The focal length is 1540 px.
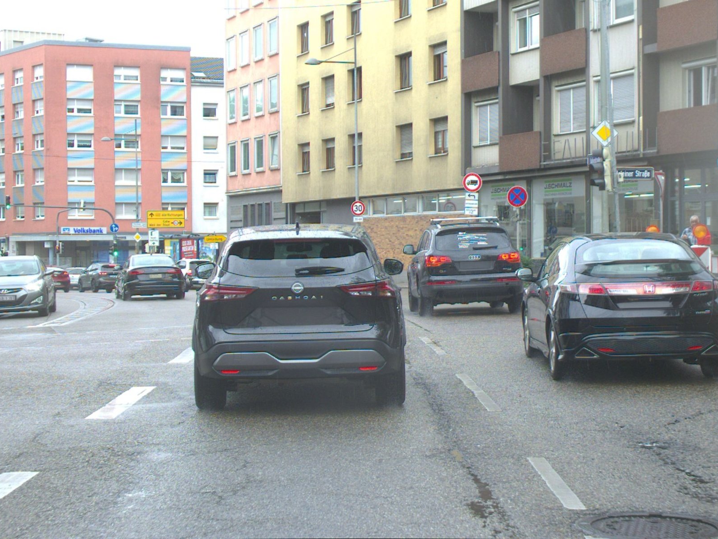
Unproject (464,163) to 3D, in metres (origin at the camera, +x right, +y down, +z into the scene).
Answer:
(3.87, -3.85, 56.25)

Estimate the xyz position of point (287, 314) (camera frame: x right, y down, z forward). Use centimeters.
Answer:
(-57, 36, 1233)

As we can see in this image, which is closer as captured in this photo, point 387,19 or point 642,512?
point 642,512

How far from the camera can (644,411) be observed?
1303 cm

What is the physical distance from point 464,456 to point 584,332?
168 inches

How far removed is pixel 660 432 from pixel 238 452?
3.29m

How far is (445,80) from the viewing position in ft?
191

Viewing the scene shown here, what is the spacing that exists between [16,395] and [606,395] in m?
5.77

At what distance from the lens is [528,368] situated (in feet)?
55.0

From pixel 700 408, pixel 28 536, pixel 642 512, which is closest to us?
pixel 28 536

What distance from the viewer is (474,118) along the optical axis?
182ft

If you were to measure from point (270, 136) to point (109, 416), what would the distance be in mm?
66300

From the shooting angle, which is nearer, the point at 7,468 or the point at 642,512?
the point at 642,512

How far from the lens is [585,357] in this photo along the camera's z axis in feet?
47.2

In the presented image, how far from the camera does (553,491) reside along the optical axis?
9.26 m

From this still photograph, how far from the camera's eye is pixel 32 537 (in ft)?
26.1

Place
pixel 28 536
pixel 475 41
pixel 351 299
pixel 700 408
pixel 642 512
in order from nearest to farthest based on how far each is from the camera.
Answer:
1. pixel 28 536
2. pixel 642 512
3. pixel 351 299
4. pixel 700 408
5. pixel 475 41

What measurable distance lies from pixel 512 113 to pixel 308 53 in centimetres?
2117

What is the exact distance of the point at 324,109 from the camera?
231 ft

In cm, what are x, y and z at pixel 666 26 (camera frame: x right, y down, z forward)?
(876, -687, 4386)

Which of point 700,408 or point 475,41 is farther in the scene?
point 475,41

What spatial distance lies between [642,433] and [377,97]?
53.0m

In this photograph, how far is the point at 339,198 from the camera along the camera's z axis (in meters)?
70.4
